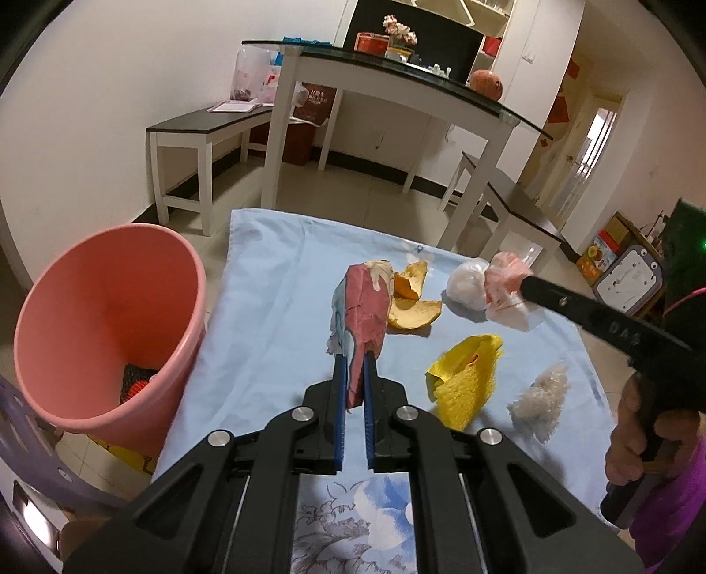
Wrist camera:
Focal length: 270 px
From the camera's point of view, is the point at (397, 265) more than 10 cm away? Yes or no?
Yes.
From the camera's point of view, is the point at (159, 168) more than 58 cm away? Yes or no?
Yes.
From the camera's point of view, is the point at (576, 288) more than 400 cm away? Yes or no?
No.
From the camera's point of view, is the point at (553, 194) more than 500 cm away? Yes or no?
No.
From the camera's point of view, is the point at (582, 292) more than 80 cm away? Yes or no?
Yes.
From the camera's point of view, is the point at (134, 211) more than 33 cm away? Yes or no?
Yes.
